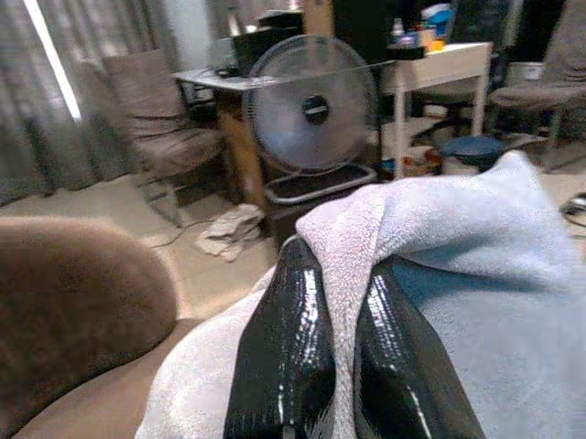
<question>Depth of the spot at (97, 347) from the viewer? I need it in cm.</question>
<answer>62.8 centimeters</answer>
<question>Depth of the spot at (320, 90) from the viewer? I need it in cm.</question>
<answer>117.0 centimeters</answer>
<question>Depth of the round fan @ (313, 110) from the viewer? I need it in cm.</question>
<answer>115.6 centimeters</answer>
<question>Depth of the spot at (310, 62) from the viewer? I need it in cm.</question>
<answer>115.5 centimeters</answer>
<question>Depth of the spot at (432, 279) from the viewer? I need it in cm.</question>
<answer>10.4 centimeters</answer>
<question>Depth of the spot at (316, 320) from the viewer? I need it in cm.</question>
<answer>6.3 centimeters</answer>
